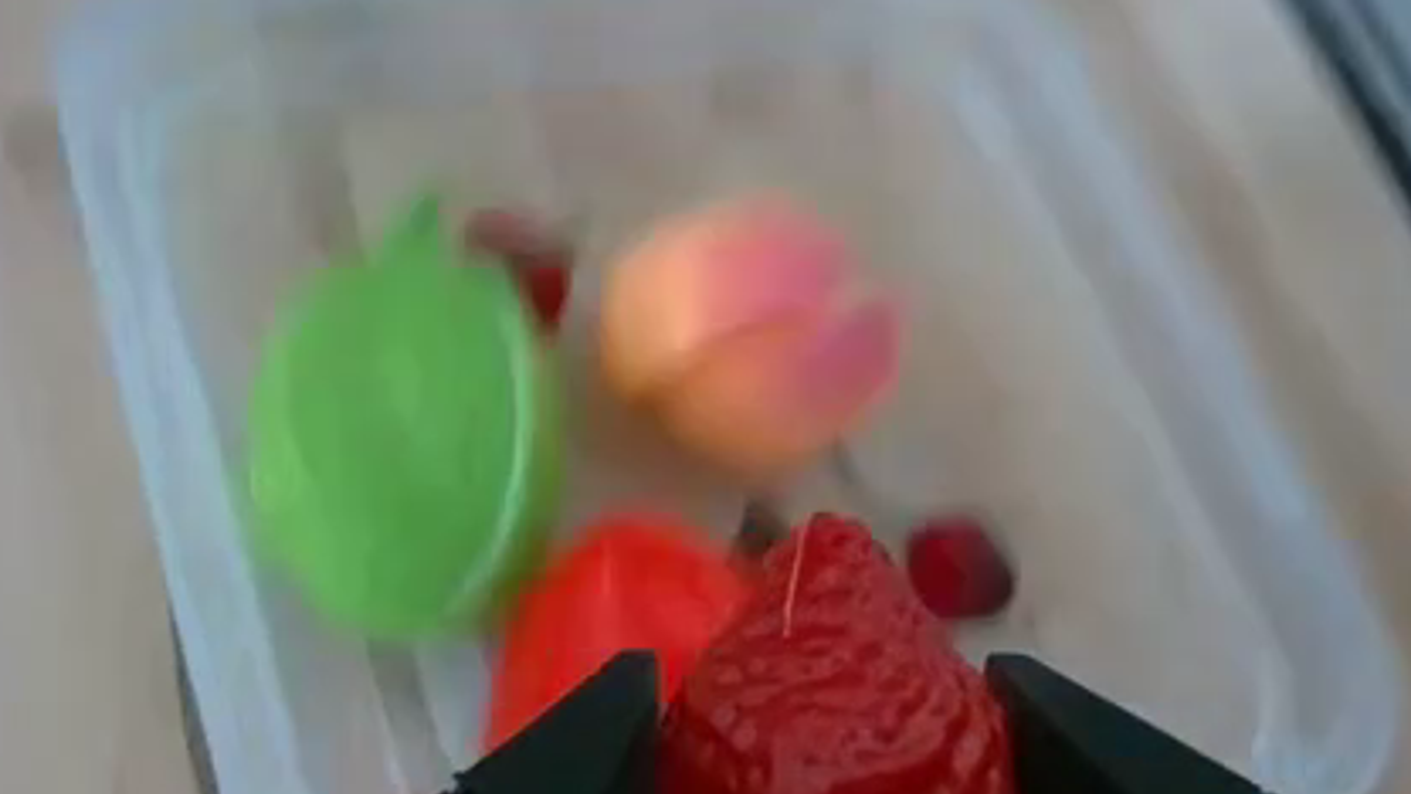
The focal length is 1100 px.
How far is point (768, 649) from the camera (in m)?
0.096
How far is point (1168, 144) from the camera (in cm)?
32.3
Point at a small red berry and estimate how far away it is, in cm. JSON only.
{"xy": [547, 266], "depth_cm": 21.7}
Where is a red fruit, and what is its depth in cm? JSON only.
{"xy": [832, 751], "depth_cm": 8.8}
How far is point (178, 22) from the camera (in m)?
0.149
